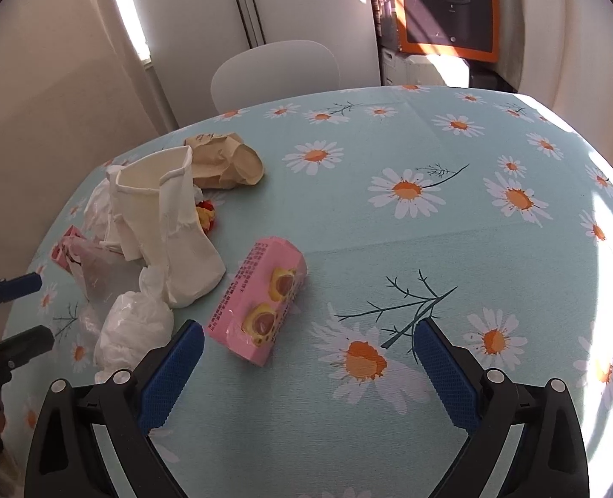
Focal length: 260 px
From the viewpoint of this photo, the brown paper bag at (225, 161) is twenty-one centimetres away.
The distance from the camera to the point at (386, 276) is fifteen centimetres.
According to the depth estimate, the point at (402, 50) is sixty-six centimetres from the camera.
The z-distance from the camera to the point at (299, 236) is eighteen centimetres.
